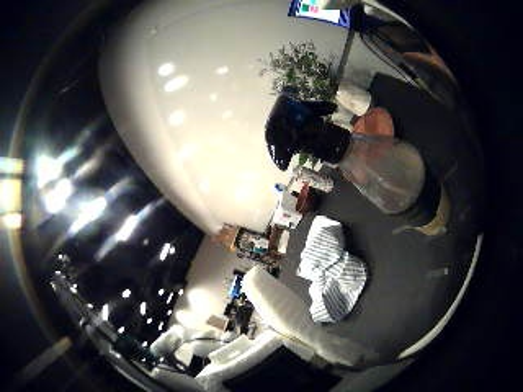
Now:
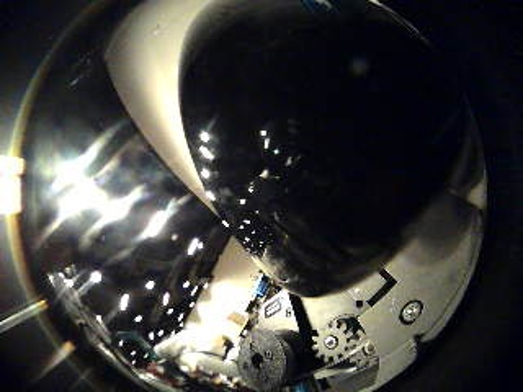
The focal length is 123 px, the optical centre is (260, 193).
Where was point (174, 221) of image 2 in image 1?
[145, 226]
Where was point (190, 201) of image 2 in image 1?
[161, 205]
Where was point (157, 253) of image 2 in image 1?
[131, 260]
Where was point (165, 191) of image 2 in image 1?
[139, 194]
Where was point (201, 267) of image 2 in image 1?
[174, 272]
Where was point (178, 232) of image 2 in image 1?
[150, 237]
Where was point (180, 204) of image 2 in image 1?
[151, 208]
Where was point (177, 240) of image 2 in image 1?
[149, 245]
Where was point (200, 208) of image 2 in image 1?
[170, 212]
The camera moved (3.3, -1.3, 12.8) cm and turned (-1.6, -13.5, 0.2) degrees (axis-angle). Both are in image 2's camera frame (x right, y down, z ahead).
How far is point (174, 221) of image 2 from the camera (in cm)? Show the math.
Match in image 1: (145, 226)
Lens distortion: too large to triangulate
Depth ≈ 306.9 cm
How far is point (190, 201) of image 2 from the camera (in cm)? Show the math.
Match in image 1: (161, 205)
Lens distortion: too large to triangulate
Depth ≈ 352.6 cm
